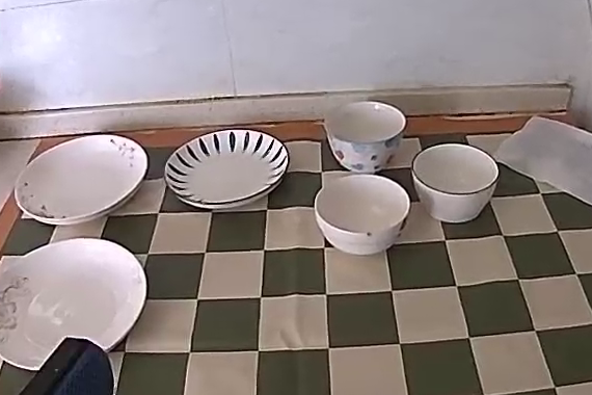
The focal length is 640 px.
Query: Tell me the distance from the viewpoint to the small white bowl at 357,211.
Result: The camera is 874 mm from the small white bowl at 357,211.
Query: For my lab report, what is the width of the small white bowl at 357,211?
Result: It measures about 121 mm.
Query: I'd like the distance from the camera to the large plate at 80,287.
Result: It's 749 mm away.
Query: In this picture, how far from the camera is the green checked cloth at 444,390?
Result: 648 mm, roughly.
